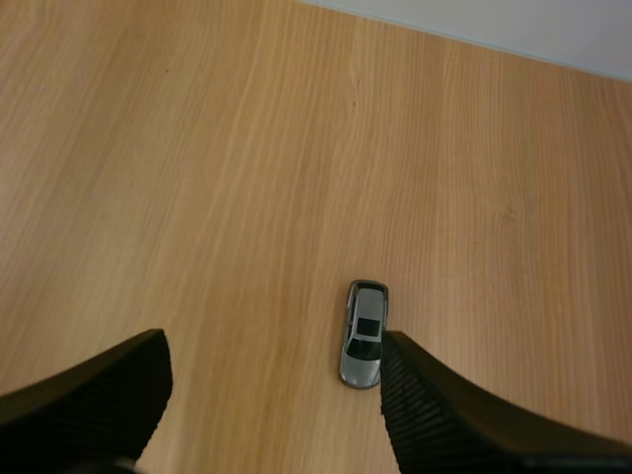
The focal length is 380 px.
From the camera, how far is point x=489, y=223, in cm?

29.5 centimeters.

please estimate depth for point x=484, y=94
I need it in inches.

13.2 inches.

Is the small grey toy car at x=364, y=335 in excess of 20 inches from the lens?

No.

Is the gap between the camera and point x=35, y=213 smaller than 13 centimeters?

No.

